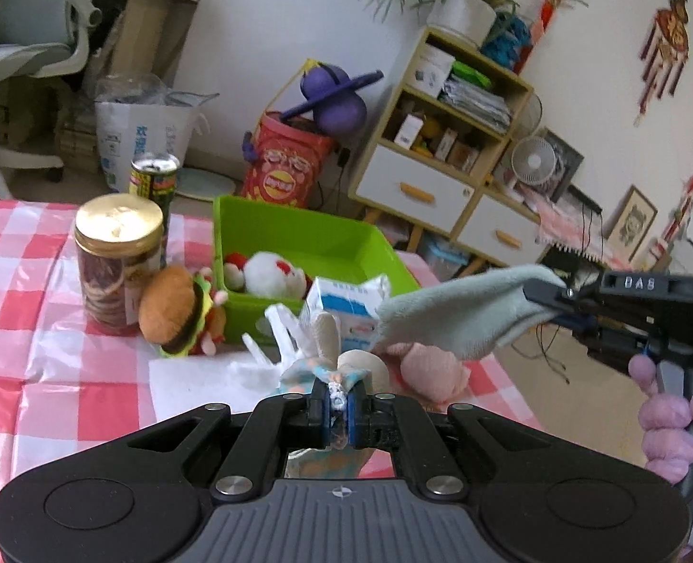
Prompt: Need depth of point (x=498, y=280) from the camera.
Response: 9.5 inches

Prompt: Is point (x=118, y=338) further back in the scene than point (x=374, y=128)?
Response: Nope

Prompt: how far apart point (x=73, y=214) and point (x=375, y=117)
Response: 36.8 inches

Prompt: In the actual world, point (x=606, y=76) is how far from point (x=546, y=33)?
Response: 13.7 inches

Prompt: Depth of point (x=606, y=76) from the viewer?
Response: 40.3 inches

